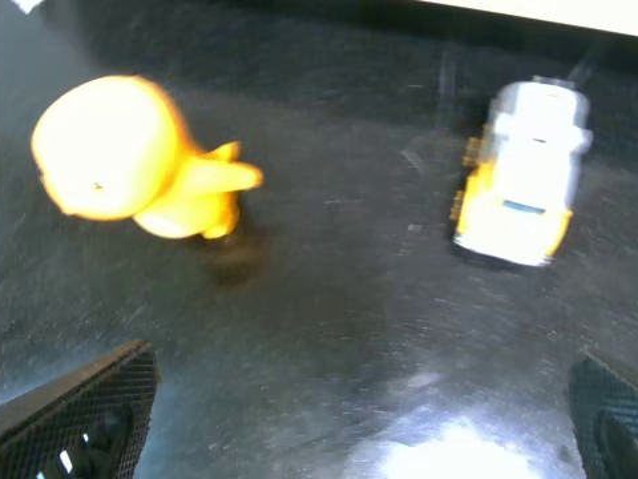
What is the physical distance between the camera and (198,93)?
366 millimetres

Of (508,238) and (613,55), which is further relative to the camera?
(613,55)

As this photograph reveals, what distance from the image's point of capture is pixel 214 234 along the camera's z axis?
1.042 ft

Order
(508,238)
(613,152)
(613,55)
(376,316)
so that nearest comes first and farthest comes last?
(508,238)
(376,316)
(613,152)
(613,55)

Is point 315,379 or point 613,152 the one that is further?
point 613,152

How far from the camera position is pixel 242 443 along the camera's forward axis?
0.274 m

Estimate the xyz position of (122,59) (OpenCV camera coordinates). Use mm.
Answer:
(-172, -158, 384)

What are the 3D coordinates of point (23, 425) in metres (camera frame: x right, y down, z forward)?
(-0.044, 0.028, 0.065)

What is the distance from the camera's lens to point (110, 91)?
21.2 cm

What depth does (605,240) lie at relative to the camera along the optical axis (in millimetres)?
297

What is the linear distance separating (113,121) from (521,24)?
0.338 meters

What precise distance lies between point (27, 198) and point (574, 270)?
41.5 centimetres

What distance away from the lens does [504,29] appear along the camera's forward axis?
361 mm

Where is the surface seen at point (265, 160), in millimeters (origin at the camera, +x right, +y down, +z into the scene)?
(-42, -62, 340)

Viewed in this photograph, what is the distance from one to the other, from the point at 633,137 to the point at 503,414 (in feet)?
0.765

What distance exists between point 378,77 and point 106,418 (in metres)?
0.333

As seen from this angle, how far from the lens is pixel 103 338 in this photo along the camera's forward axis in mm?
304

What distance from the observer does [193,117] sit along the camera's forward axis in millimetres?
358

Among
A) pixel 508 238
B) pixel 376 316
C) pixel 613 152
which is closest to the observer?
pixel 508 238

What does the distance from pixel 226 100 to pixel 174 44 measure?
80 millimetres

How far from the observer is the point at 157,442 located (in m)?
0.279

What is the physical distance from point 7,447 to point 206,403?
9.36 inches

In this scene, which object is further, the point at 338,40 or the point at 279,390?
the point at 338,40
